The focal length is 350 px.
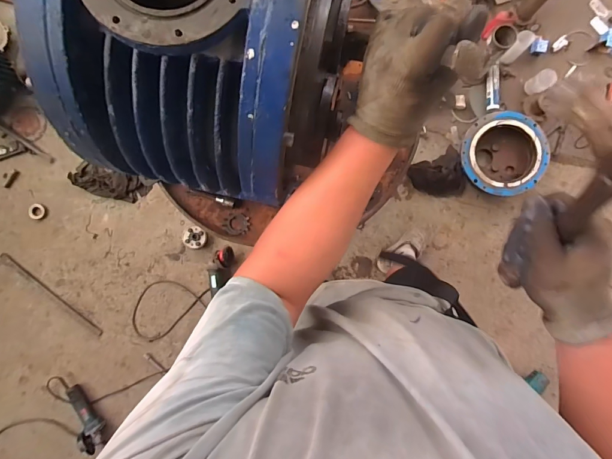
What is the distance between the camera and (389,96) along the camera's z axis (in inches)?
13.22

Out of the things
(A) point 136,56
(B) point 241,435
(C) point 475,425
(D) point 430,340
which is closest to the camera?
(B) point 241,435

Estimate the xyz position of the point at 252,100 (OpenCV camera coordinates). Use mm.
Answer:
(-52, -125, 339)

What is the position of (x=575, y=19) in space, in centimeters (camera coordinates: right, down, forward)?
(121.9, -95.1, 158.9)

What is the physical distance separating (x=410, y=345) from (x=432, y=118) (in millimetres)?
1445

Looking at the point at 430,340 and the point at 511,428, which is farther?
the point at 430,340

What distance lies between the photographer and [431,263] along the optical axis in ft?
5.152

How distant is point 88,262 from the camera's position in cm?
159.6

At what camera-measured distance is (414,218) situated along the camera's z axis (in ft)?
5.163

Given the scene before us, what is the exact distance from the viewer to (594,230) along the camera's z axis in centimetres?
30.9

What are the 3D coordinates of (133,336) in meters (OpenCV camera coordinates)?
(-0.803, 0.497, 1.630)

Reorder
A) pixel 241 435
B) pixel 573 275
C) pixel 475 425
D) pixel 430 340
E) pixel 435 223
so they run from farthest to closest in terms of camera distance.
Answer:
pixel 435 223, pixel 430 340, pixel 573 275, pixel 475 425, pixel 241 435

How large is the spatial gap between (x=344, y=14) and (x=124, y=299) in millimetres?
1594

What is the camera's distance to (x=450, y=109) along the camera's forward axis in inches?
61.54

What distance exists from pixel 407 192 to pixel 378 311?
121.7cm

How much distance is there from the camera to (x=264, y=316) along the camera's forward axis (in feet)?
1.187

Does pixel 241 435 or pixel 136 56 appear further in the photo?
pixel 136 56

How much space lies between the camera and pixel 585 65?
155.9cm

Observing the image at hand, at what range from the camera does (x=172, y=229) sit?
1.575 m

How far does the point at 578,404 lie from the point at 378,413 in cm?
25.1

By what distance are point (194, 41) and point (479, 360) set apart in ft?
1.408

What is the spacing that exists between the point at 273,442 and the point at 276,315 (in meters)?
0.144

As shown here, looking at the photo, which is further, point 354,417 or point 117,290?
point 117,290
